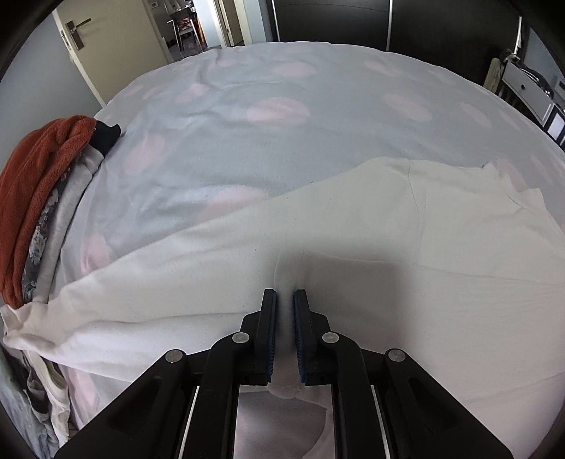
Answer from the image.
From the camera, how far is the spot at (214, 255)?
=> 14.8 centimetres.
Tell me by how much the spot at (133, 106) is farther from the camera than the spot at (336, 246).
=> 17.4 centimetres.
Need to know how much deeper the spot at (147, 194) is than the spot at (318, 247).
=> 4.1 centimetres.
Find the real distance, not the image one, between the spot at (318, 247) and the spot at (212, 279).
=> 7.5 centimetres.
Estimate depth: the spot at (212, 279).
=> 14.1 centimetres.
